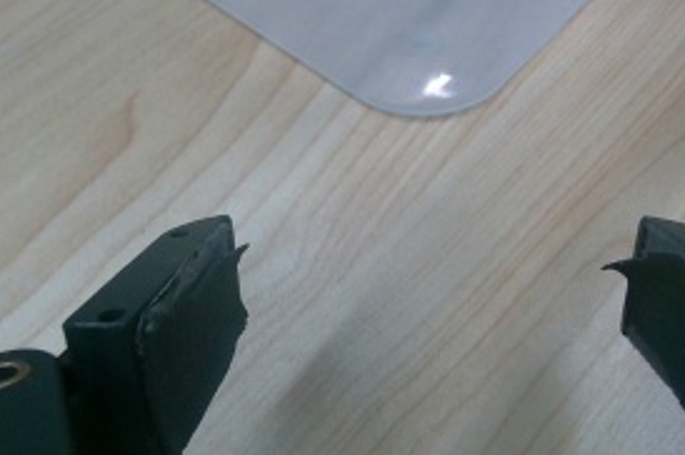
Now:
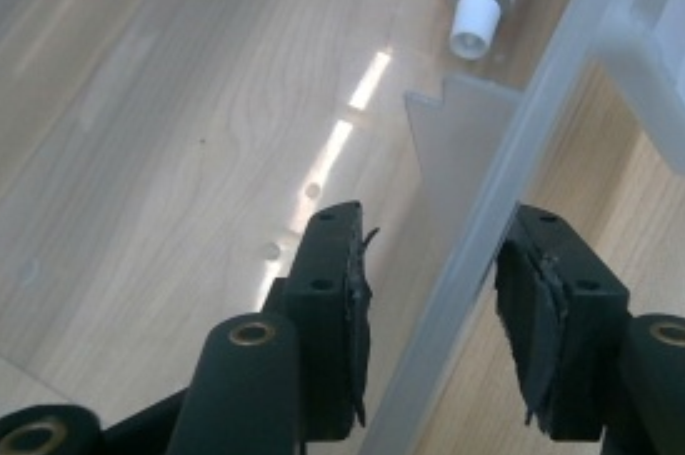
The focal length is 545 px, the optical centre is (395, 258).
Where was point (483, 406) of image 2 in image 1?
[595, 52]
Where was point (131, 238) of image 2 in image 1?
out of view
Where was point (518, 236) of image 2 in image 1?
on the gripper
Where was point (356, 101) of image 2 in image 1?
out of view
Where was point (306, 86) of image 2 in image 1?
out of view
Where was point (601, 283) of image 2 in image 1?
on the gripper
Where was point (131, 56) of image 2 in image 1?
out of view
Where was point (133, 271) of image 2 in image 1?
out of view
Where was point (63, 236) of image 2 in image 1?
out of view
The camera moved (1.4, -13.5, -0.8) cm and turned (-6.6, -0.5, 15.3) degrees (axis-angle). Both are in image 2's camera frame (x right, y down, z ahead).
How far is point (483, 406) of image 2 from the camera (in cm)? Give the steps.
Same point in image 1: (595, 52)
Lens distortion: small
Corrected for the turn = (595, 52) rotated by (6.6, 0.5, -15.3) degrees = (538, -74)
Parallax in y = -74 - 406 = -480 px
Pixels from centre = -74 - 258 = -332 px
Depth = (focal length * move down - pixels from centre * move ahead) / parallax = (545 * (-13.5) - (-332) * (-0.8)) / (-480) = (-7357.5 - 265.6) / (-480) = -7623.1 / (-480) = 15.9 cm
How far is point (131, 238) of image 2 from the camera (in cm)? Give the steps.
Same point in image 1: out of view, so can't triangulate
Depth by eye ~ 18.9 cm
